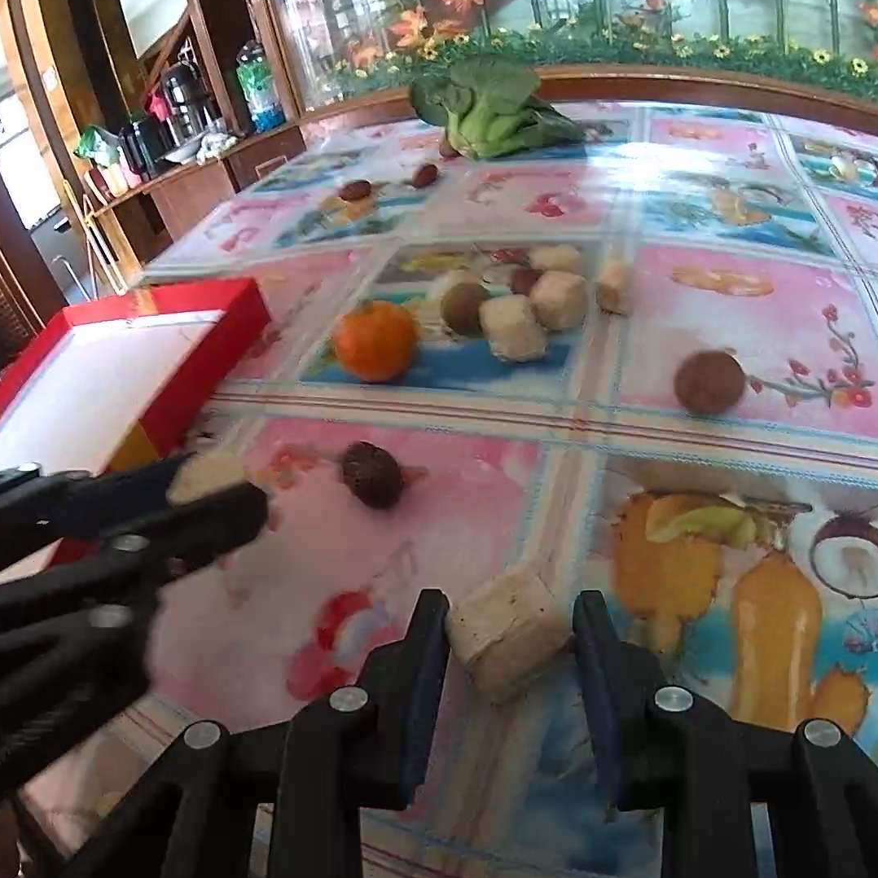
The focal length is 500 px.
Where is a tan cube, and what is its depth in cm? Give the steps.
Location: (509, 627)
Opposite edges: (465, 666), (553, 597)
Apparent size = √((553 - 465)² + (666 - 597)²) = 112 px
Real size ≈ 2.4 cm
Distance = focal length × real size / apparent size = 500 × 2.4 / 112 = 10.7 cm
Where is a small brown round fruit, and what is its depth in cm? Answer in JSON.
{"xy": [708, 377], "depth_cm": 15.9}
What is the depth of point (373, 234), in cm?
31.3
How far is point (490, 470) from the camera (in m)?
0.169
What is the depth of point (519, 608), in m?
0.106
